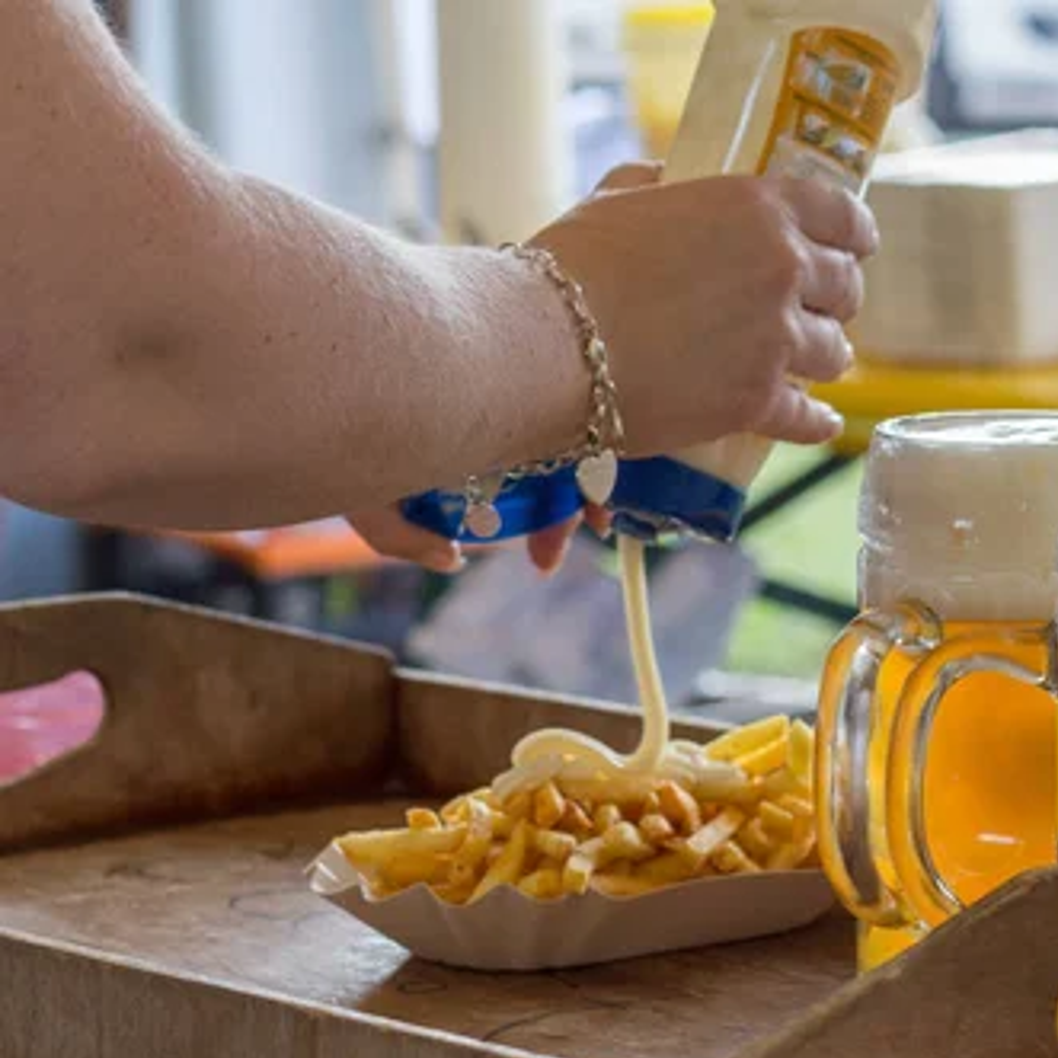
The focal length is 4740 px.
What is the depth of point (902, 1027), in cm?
121.4
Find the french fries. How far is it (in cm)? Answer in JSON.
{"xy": [612, 826], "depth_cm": 143.9}
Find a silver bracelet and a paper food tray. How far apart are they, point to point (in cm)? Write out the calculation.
Silver bracelet: at (596, 423), depth ≈ 144.1 cm
Paper food tray: at (576, 915), depth ≈ 141.7 cm
Gap in the image plane ≈ 14.8 cm
Depth gap = 144.1 − 141.7 = 2.4 cm
Straight-line distance = √(gap in the image plane² + depth gap²) = √(14.8² + 2.4²) = 15.0 cm
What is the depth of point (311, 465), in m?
1.372
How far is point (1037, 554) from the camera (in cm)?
136.9
